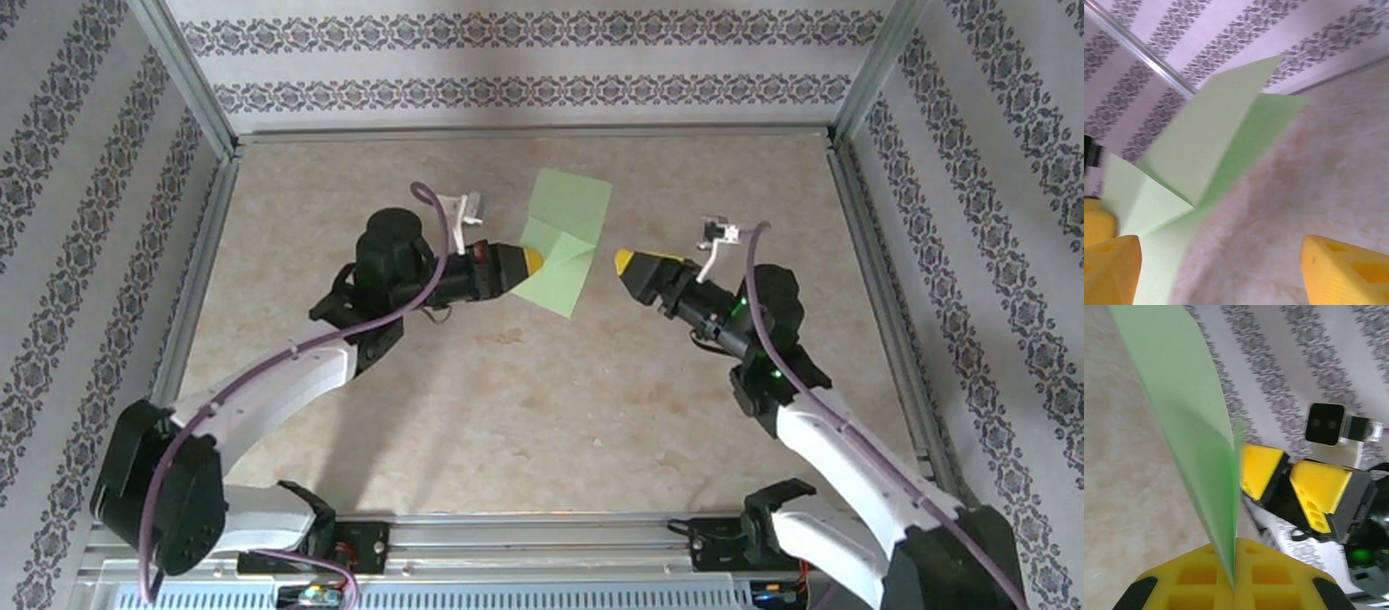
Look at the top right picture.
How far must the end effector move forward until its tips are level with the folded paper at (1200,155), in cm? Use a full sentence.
The remaining forward travel before the fingers are even with the folded paper at (1200,155) is 6.9 cm.
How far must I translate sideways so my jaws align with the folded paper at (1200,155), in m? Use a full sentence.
Compared with the fingertips, the folded paper at (1200,155) sits off to the side by 0.012 m left.
